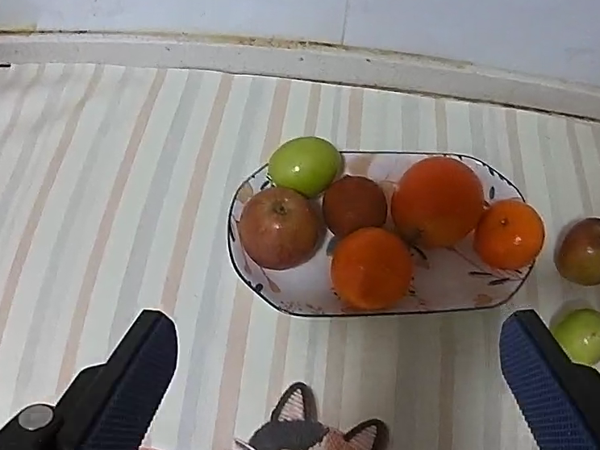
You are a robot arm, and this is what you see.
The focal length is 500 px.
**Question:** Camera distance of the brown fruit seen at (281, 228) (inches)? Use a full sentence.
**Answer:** The brown fruit seen at (281, 228) sits 14.8 in from the camera.

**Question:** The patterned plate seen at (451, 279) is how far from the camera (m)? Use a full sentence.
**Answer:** The patterned plate seen at (451, 279) appears at a camera distance of 0.428 m.

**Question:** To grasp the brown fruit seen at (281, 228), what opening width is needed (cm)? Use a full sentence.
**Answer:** Edge to edge, the brown fruit seen at (281, 228) spans 6.6 cm.

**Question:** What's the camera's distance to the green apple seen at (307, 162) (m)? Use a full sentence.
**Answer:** The distance between the lens and the green apple seen at (307, 162) is 0.416 m.

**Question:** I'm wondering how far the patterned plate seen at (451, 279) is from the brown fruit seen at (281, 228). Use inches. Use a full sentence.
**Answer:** The segment joining the brown fruit seen at (281, 228) and the patterned plate seen at (451, 279) has a length of 6.4 in.

